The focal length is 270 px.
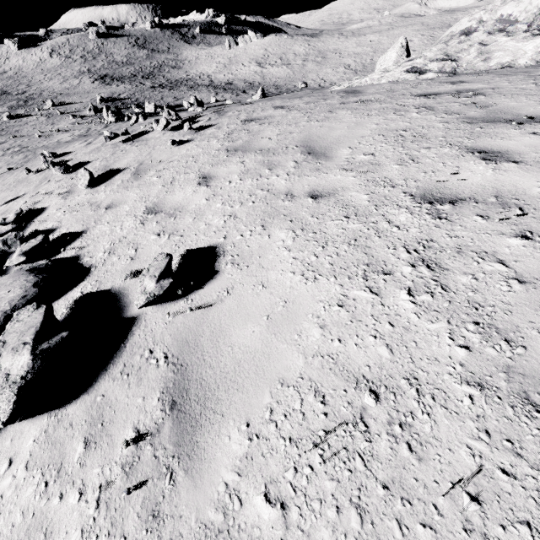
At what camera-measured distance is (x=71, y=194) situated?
659 centimetres

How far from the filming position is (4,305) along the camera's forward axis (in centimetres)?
342

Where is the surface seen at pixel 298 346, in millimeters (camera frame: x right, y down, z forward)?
(228, 616, 2180)

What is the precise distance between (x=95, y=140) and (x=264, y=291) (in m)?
12.7

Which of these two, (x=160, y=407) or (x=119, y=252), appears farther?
(x=119, y=252)

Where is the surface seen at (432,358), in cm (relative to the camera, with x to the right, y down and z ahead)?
(111, 60, 184)

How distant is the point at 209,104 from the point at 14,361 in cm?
3751

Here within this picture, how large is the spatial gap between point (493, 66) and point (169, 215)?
28.4ft

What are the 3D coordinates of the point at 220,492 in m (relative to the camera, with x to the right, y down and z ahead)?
(-0.30, 1.36, 1.65)

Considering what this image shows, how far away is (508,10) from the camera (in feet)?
24.0

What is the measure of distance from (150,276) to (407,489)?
2.72 m

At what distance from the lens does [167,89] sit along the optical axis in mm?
48188

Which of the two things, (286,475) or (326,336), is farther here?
(326,336)

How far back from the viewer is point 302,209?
349 cm

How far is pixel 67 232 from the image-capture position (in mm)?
5098

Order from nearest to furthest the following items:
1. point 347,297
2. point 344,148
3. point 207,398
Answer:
1. point 207,398
2. point 347,297
3. point 344,148

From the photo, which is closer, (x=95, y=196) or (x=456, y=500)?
(x=456, y=500)

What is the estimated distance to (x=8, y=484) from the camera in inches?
81.5

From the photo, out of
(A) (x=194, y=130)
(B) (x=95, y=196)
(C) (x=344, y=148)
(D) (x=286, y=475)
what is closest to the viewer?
(D) (x=286, y=475)

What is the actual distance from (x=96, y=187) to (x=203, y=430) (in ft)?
21.5

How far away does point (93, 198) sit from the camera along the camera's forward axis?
595 centimetres

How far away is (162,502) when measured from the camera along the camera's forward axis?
170cm

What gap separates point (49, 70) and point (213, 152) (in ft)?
302
